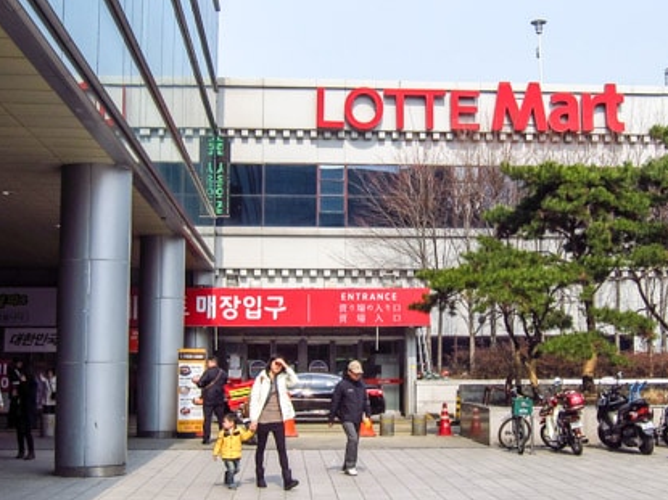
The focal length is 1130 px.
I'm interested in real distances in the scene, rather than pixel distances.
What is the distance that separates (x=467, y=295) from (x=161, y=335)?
6.65 metres

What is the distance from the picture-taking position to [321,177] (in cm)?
3641

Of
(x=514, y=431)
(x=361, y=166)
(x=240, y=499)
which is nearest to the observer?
(x=240, y=499)

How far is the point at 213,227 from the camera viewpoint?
33.0 meters

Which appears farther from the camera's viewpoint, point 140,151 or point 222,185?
point 222,185

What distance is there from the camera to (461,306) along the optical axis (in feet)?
125

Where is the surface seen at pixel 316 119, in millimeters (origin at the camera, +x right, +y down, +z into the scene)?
(-565, -4209, 36428)

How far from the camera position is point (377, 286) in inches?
1411

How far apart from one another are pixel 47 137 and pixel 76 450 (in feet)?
14.8

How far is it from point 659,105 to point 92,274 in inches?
1038

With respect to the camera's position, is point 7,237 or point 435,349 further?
point 435,349

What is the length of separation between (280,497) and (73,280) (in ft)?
15.2

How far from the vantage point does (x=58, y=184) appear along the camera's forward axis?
17757 millimetres

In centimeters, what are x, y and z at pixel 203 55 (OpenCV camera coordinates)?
(-341, -511, 2972)

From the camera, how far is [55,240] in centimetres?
2514

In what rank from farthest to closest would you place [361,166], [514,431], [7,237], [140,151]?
[361,166]
[7,237]
[514,431]
[140,151]

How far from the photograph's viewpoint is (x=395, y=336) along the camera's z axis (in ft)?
108

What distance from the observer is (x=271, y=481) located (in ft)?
51.8

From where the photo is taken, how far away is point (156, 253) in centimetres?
2414

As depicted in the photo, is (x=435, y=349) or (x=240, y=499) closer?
(x=240, y=499)

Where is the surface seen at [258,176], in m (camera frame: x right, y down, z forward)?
(-2.41, -2.36, 36.09)

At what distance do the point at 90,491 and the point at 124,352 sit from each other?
251 centimetres

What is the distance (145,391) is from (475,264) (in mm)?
7468
